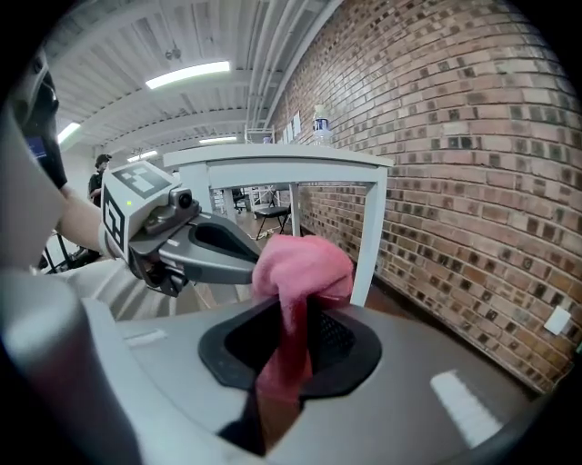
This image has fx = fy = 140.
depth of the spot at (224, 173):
221 mm.
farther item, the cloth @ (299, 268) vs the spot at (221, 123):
The spot at (221, 123).
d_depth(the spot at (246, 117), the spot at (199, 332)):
2900 mm.
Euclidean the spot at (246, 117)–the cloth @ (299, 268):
4287 mm.
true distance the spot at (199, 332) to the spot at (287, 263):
61 mm.
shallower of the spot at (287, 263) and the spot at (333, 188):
The spot at (287, 263).
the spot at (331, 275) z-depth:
90 mm.
